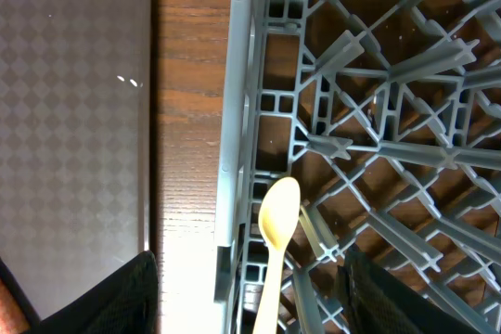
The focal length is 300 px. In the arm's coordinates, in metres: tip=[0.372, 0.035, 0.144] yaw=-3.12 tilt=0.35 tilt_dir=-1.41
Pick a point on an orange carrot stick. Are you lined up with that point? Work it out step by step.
Orange carrot stick: pixel (2, 312)
Spot straight below the gripper: (253, 197)
Offset right in the picture ≈ -0.213 m
Offset up in the picture ≈ -0.103 m
Picture right, in the arm's axes = (cos(yaw), sin(yaw)) = (cos(-3.12), sin(-3.12)) = (-1.000, -0.022)
Picture up, in the arm's axes = (-sin(yaw), cos(yaw)) = (0.022, -1.000)
Move = offset right × picture right + offset up × picture up = -0.213 × (-1.000, -0.022) + (-0.103) × (0.022, -1.000) = (0.211, 0.108) m
Target = tip + move = (0.372, 0.035) + (0.211, 0.108) = (0.583, 0.143) m
Length of the move = √(0.211² + 0.108²) = 0.237 m
Lined up (within 0.02 m)? 0.237 ≥ 0.02, so no
